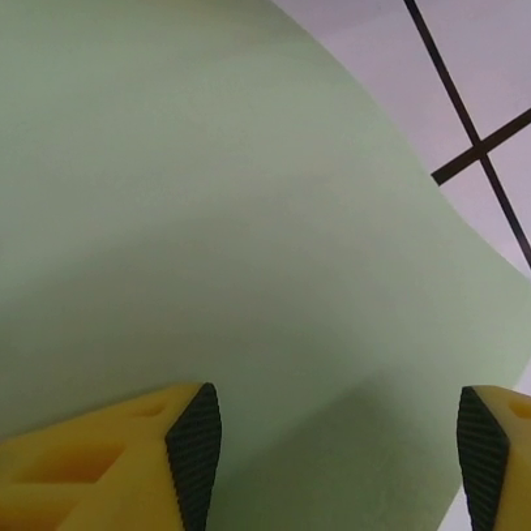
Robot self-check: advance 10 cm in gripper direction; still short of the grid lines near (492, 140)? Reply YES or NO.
NO
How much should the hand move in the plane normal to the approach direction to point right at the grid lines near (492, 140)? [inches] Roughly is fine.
2 in right; 1 in up
